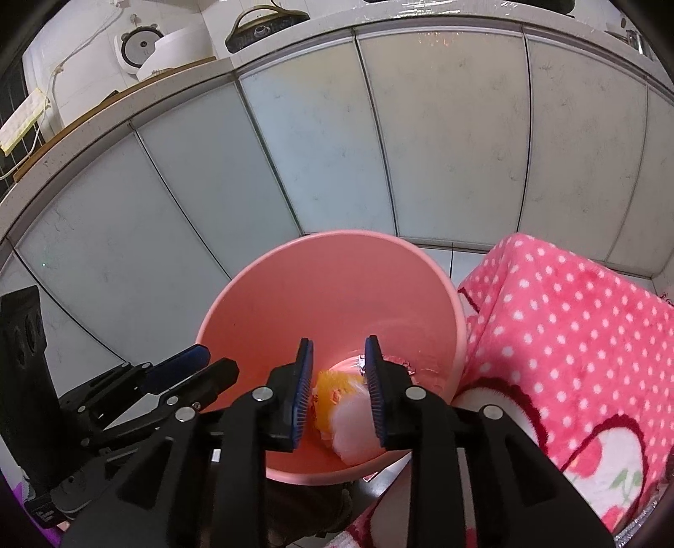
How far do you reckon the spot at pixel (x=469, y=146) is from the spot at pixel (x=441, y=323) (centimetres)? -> 55.3 centimetres
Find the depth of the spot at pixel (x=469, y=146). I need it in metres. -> 0.525 metres
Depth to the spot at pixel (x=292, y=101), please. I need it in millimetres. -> 591 millimetres
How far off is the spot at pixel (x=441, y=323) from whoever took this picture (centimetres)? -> 18.6 centimetres
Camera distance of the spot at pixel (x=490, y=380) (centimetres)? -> 12.7 centimetres
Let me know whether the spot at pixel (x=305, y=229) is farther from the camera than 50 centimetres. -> Yes
